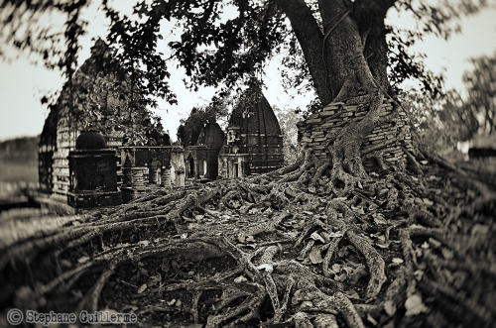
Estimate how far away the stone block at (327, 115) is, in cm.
516.0
